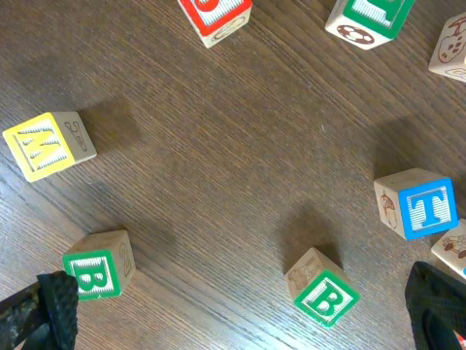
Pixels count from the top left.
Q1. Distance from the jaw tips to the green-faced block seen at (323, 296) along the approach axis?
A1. About 6.5 cm

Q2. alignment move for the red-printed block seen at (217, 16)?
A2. Left by 0.6 cm / up by 7.5 cm

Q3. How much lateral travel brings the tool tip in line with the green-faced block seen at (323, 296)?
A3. Right by 5.5 cm

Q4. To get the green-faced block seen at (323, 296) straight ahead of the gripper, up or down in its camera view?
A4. Down

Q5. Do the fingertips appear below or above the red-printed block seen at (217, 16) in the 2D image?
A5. Below

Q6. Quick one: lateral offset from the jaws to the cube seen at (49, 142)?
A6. Left by 9.7 cm

